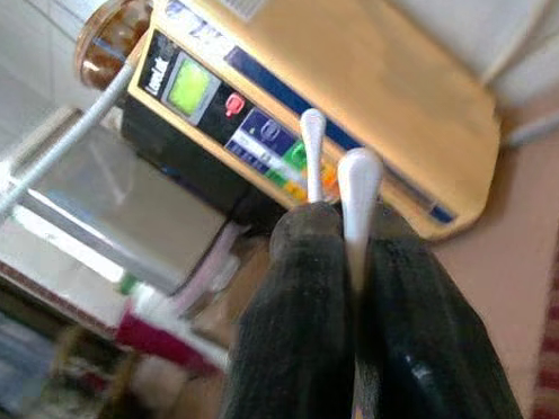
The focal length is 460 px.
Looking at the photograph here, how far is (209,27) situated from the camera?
29.2cm

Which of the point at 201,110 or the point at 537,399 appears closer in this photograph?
the point at 537,399

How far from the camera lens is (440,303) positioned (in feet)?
0.202

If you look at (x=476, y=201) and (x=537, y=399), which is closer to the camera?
(x=537, y=399)

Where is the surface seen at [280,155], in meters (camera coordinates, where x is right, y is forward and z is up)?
(0.000, 0.357, 0.042)

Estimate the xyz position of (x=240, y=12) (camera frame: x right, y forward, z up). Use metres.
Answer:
(-0.025, 0.285, 0.125)

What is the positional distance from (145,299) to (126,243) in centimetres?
12.9

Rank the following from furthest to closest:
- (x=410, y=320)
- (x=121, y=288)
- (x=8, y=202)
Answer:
(x=121, y=288)
(x=8, y=202)
(x=410, y=320)

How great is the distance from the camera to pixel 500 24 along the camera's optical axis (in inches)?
14.05

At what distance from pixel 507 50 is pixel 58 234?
516 mm

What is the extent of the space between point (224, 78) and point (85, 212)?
226 millimetres

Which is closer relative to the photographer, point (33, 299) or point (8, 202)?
point (8, 202)

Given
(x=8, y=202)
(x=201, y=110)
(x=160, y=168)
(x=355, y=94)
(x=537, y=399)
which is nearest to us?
(x=537, y=399)

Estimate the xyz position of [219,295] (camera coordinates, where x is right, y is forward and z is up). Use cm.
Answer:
(-5.9, 45.2, -8.4)

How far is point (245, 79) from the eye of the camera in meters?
0.312

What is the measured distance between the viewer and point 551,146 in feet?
1.070

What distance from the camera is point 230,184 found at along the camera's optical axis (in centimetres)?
43.5

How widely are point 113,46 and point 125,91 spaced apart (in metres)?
0.086

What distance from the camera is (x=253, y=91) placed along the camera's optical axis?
1.038 feet

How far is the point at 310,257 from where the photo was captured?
6.8 cm

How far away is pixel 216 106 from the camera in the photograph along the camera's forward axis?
350mm

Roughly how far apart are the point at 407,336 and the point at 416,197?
0.279 meters

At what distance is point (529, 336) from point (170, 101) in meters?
0.304
